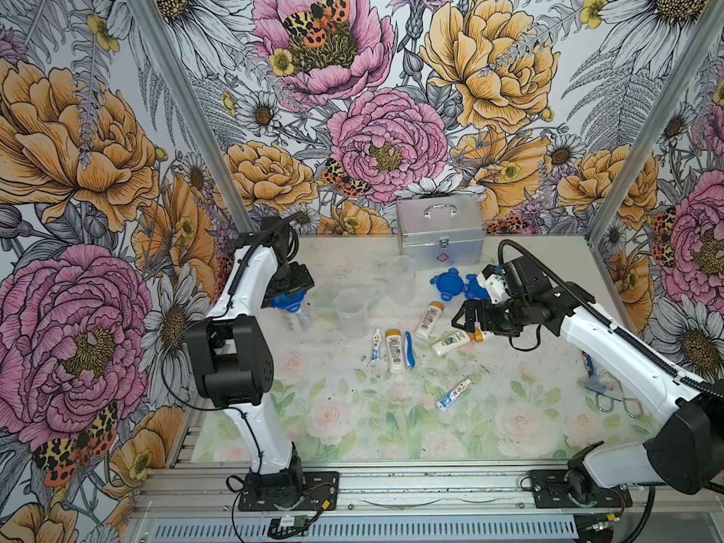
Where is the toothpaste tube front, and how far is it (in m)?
(445, 400), 0.871 m
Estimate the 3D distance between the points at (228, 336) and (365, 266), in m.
0.649
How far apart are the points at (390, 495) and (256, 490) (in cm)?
27.0
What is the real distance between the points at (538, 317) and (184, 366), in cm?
85.8
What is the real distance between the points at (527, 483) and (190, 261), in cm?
96.2
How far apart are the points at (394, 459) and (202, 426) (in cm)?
46.2
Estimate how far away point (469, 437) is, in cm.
82.8
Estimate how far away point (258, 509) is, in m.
0.731
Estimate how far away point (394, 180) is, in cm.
110.6
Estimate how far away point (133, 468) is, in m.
0.736
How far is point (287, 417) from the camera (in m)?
0.857
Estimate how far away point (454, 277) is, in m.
1.130
